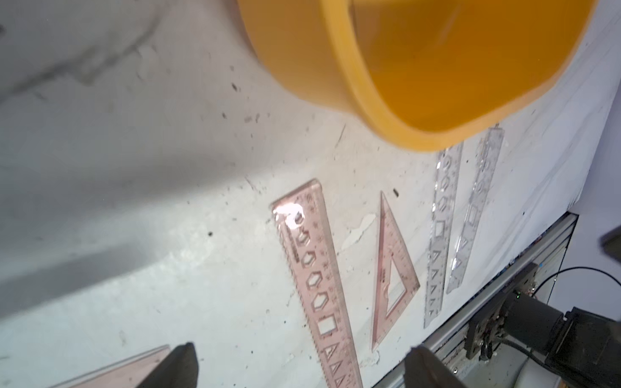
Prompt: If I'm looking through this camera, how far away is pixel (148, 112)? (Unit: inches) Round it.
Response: Looks like 4 inches.

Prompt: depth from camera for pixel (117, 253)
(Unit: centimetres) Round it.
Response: It's about 11 centimetres away.

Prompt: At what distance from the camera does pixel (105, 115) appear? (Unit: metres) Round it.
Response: The depth is 0.09 metres.

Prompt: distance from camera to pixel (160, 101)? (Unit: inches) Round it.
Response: I'd estimate 4 inches.

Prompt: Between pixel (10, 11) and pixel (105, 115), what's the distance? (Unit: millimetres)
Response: My estimate is 31 millimetres.

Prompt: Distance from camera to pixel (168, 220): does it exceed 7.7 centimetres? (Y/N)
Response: Y

